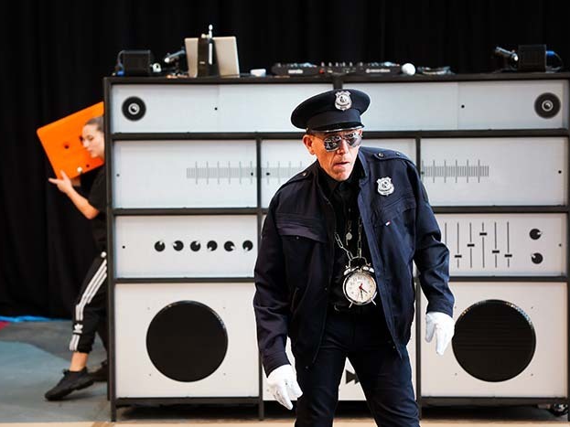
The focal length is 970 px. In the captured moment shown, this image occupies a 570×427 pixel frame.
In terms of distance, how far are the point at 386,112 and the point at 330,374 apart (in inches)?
75.1

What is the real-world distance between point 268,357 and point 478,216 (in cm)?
196

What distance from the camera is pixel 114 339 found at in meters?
4.66

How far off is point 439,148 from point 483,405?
1249mm

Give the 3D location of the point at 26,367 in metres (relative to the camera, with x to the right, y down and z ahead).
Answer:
(-1.60, 0.96, 6.00)

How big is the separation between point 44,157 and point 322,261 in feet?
16.3

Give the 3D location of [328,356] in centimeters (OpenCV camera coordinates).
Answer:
(13, 44, 295)

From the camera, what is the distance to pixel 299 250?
295 cm

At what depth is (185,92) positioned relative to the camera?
4.60m

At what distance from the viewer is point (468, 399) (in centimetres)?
463

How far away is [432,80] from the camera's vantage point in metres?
4.55

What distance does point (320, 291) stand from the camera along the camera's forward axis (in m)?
2.90

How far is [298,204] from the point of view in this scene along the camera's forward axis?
9.79ft

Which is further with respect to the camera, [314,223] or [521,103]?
[521,103]

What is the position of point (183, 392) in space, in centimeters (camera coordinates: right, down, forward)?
(-49, 87, 469)

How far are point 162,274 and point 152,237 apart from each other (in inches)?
7.4

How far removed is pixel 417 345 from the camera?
15.1 ft

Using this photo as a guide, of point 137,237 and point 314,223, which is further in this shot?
point 137,237

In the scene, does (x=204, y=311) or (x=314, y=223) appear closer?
(x=314, y=223)

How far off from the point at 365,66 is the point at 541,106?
33.4 inches

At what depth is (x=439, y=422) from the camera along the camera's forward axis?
182 inches
